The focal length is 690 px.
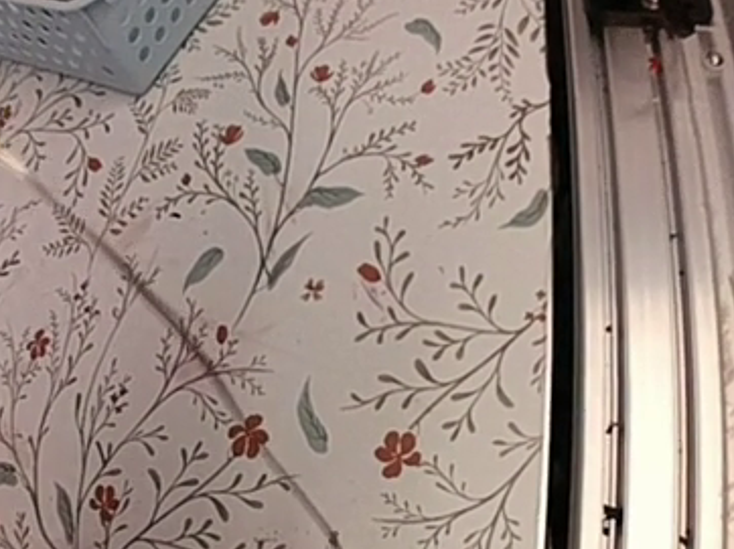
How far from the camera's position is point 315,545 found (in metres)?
0.26

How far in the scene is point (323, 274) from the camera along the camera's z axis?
0.30 metres

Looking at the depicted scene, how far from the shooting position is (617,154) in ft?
1.00

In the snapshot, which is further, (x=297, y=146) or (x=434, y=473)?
(x=297, y=146)

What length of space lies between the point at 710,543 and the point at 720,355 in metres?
0.08

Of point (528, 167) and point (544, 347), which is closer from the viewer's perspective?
point (544, 347)

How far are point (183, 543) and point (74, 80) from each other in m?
0.28

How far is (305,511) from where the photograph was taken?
0.870 feet

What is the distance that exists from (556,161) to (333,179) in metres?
0.11

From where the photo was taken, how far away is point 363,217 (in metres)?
0.31

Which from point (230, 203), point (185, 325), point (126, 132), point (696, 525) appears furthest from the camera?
point (126, 132)

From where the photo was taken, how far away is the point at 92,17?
0.973 feet

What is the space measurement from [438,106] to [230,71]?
118 mm

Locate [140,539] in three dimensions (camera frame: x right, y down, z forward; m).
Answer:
(-0.098, 0.112, 0.270)

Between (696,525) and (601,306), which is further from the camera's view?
(601,306)

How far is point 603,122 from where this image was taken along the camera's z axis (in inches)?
12.32

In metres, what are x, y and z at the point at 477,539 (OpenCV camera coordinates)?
(0.042, 0.102, 0.250)

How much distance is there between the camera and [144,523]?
0.896 feet

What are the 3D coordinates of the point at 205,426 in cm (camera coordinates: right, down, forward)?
(-6.9, 6.4, 28.6)

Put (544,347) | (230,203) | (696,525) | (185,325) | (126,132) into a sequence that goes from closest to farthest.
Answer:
(696,525) < (544,347) < (185,325) < (230,203) < (126,132)

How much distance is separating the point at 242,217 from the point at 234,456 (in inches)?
4.41

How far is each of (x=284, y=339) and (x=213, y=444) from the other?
0.06 meters

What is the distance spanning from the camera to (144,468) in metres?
0.28
